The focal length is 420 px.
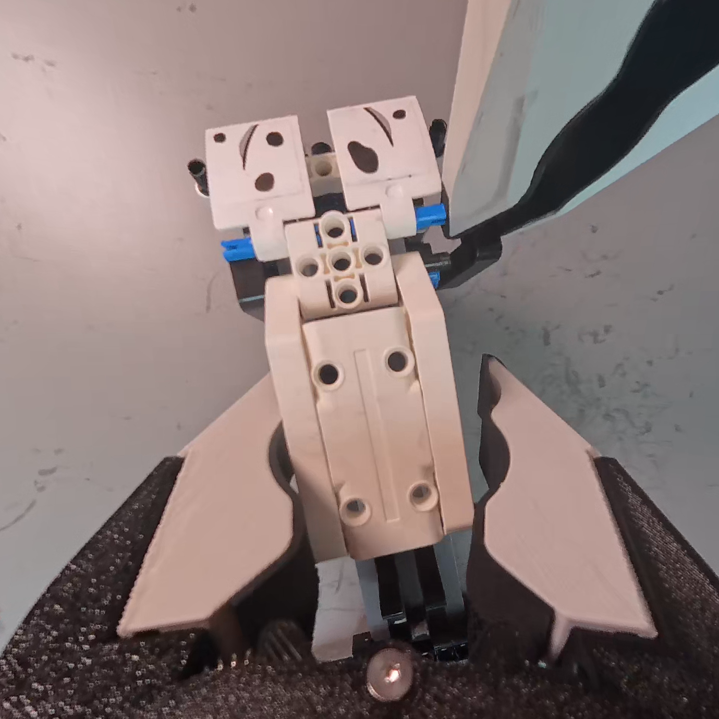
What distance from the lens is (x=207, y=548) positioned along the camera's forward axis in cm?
7.1

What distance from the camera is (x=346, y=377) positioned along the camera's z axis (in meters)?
0.10

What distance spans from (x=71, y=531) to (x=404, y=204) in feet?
0.61

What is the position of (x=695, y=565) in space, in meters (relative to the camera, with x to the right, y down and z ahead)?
(0.056, 0.034, 0.060)

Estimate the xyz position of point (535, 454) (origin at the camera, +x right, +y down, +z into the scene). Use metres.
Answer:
(0.040, 0.022, 0.088)

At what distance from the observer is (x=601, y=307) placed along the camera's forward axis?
180 millimetres

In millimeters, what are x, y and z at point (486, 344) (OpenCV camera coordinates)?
(57, -4, 181)

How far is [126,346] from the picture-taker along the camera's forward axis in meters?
0.19

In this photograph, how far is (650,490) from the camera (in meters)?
0.17

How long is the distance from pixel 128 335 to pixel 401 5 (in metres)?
0.18

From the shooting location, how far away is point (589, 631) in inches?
2.10

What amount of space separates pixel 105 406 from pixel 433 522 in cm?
15.3

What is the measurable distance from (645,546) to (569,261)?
0.482 ft

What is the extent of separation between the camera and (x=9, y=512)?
0.18 m

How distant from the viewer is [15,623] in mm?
176

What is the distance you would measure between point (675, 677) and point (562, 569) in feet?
0.06

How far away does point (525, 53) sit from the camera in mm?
64
